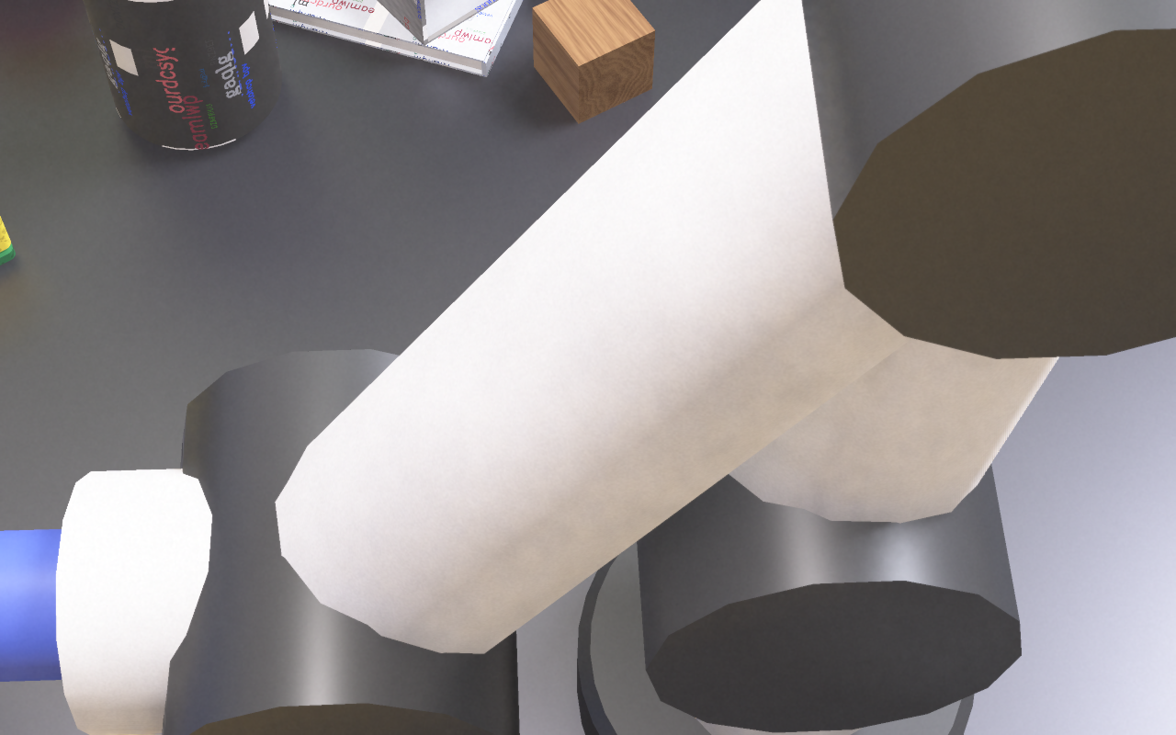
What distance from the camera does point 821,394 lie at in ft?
1.354

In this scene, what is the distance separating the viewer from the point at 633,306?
40.1 cm

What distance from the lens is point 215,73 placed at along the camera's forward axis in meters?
0.716

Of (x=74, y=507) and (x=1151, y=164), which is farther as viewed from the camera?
(x=74, y=507)

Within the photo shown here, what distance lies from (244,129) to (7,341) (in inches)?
4.72

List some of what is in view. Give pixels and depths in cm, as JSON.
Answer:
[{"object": "cube", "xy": [593, 52], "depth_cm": 73.8}]

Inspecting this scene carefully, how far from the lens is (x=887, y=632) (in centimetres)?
48.0

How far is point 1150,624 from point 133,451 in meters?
0.351

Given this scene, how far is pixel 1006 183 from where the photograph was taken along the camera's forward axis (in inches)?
12.86

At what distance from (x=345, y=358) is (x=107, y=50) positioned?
0.787 feet

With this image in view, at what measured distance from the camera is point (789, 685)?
0.506m

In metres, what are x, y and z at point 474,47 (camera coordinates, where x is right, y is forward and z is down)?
(-0.044, 0.771, -0.125)

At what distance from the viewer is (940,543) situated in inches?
18.37

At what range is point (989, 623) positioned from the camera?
47.8 centimetres

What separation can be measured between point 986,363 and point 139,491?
240 millimetres

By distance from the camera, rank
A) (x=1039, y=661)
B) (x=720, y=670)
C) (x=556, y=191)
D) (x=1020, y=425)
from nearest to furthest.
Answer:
(x=720, y=670) < (x=1039, y=661) < (x=1020, y=425) < (x=556, y=191)

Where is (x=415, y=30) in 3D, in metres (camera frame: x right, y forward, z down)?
(-0.067, 0.769, -0.132)

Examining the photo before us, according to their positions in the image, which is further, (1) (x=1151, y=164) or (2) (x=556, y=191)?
(2) (x=556, y=191)
